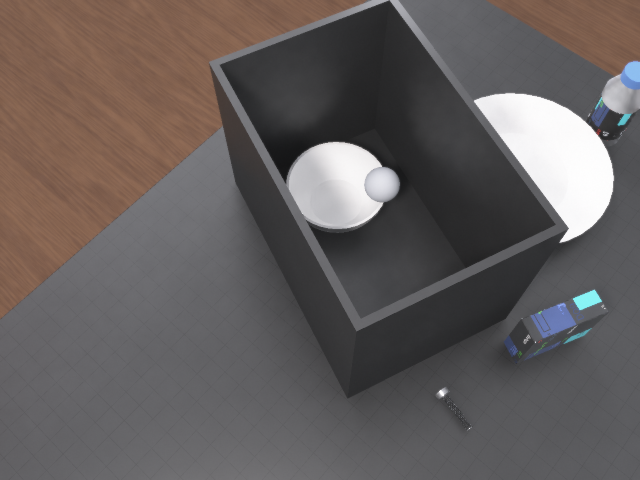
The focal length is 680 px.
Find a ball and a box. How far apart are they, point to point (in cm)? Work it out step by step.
Ball: at (382, 184), depth ≈ 74.2 cm
Box: at (555, 326), depth ≈ 67.8 cm
Offset in the image plane ≈ 22.2 cm
Depth offset = 74.2 - 67.8 = 6.4 cm
Straight-line distance = √(offset in the image plane² + depth offset²) = √(22.2² + 6.4²) = 23.1 cm
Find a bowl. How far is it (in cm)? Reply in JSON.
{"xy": [333, 186], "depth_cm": 83.1}
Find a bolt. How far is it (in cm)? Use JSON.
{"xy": [452, 406], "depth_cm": 70.8}
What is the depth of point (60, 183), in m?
1.799
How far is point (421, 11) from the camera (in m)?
0.968
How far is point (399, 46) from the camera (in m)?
0.703
